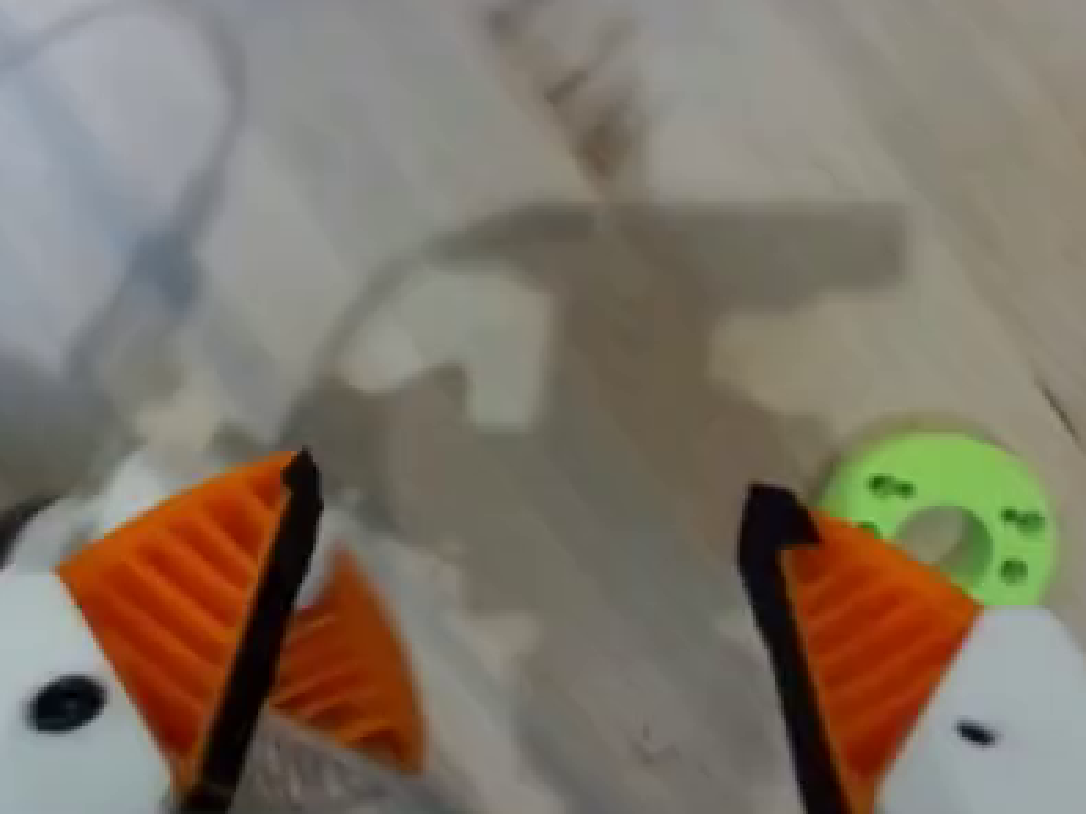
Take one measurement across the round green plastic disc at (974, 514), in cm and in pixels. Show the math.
Actual size ≈ 8.3 cm
Endpoints: (864, 450), (1056, 563)
Size in pixels = sqrt((1056 - 864)^2 + (563 - 450)^2) = 223 px
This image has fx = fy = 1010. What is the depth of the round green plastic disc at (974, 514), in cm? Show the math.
Distance from the camera = focal length * actual size / size in pixels = 1010 * 8.3 / 223 = 37.6 cm
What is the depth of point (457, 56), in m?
0.366
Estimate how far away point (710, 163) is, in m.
0.371
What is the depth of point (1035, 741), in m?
0.111
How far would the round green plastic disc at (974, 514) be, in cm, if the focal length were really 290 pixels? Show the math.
Distance from the camera = focal length * actual size / size in pixels = 290 * 8.3 / 223 = 10.8 cm
